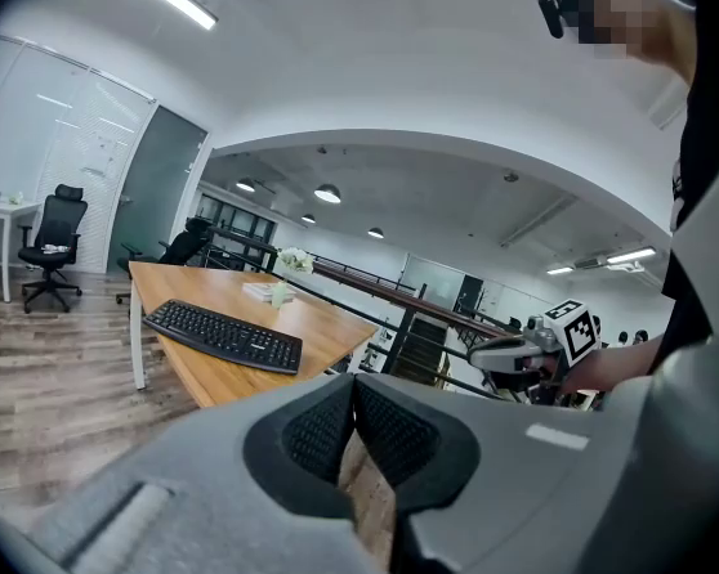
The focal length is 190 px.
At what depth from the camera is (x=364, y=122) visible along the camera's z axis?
1.33 meters

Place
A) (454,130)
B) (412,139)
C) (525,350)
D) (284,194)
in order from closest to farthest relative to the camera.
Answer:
(525,350)
(454,130)
(412,139)
(284,194)

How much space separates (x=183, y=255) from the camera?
1407 mm

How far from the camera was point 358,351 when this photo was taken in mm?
1168

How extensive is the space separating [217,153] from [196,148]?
41.8 centimetres

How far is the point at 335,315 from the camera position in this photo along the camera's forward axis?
111.1 centimetres

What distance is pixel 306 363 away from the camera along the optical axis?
0.55 m

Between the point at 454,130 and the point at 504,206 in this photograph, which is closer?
the point at 454,130

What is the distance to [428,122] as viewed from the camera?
1161 millimetres

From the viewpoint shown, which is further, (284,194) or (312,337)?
(284,194)

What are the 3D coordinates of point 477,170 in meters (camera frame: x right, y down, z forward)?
(2.170, -2.105, 2.904)

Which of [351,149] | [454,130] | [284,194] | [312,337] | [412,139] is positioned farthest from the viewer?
[284,194]

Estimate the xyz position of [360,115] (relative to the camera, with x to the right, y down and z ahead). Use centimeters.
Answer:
(1.8, -150.3, 134.8)

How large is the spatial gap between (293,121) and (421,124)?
137.3 centimetres

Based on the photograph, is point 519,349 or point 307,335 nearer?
point 519,349

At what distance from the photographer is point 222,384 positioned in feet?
1.10

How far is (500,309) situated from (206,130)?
838.8 centimetres

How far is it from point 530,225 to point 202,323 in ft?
18.74

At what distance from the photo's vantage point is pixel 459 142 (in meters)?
1.13

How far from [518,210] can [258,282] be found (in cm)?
510.9

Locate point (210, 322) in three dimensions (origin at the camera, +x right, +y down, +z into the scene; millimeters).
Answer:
(-423, 105, 467)

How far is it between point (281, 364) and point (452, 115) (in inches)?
74.15

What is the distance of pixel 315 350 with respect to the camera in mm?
642
